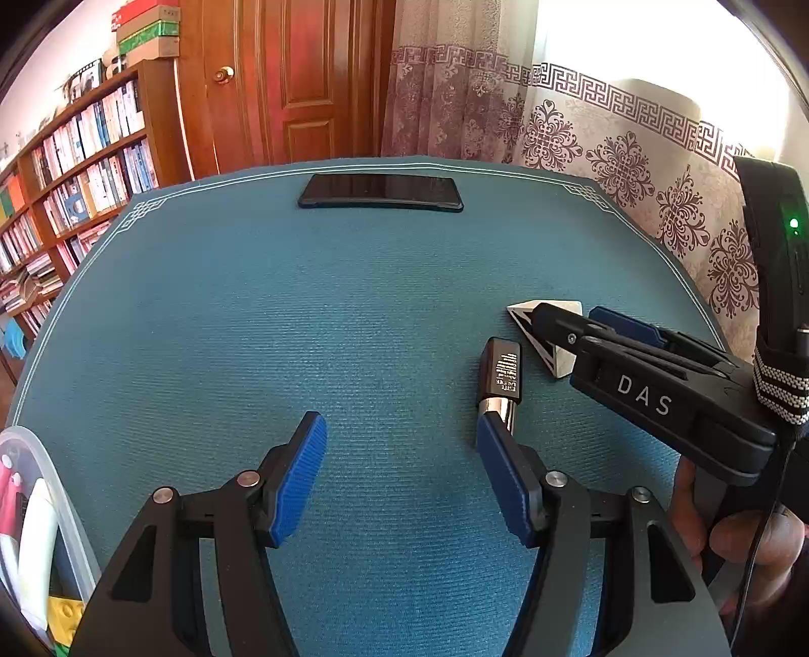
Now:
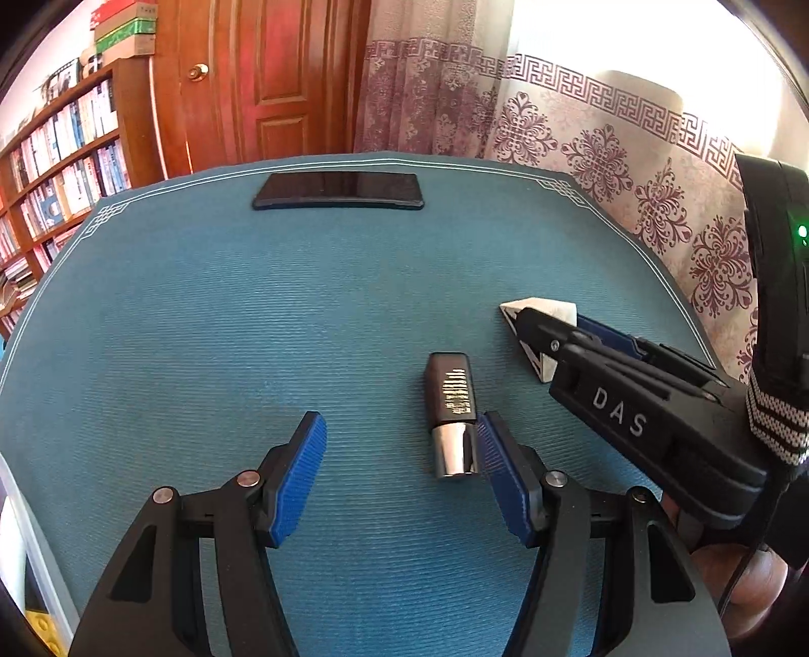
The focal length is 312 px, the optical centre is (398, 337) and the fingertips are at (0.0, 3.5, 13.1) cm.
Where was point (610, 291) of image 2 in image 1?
[633, 292]
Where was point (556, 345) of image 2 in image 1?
[573, 338]
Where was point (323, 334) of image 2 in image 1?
[356, 331]
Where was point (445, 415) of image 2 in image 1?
[496, 390]
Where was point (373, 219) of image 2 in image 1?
[413, 220]
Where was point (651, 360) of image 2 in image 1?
[670, 347]
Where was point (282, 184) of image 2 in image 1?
[326, 184]
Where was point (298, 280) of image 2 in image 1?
[334, 279]
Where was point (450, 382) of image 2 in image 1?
[502, 363]
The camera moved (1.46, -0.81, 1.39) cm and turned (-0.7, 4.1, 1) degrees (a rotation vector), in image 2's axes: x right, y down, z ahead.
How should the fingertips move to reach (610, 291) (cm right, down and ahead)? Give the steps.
Match in image 1: (633, 292)
Lens distortion: too large to triangulate
Depth by eye ~ 23.0 cm
Right of the camera ~ 18.9 cm
Down from the camera ~ -4.1 cm
Offset = (right, down, depth) - fingertips = (18.9, -4.1, 23.0) - (0.0, 3.5, 13.1) = (18.9, -7.6, 9.9) cm
Would the fingertips close on that exact spot? no
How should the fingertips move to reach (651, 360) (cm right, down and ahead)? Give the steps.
Match in image 1: (670, 347)
Lens distortion: too large to triangulate
Depth by eye ~ 12.2 cm
Right of the camera ~ 13.1 cm
Down from the camera ~ 1.2 cm
Offset = (right, down, depth) - fingertips = (13.1, 1.2, 12.2) - (0.0, 3.5, 13.1) = (13.1, -2.3, -0.9) cm
Would the fingertips close on that exact spot? no
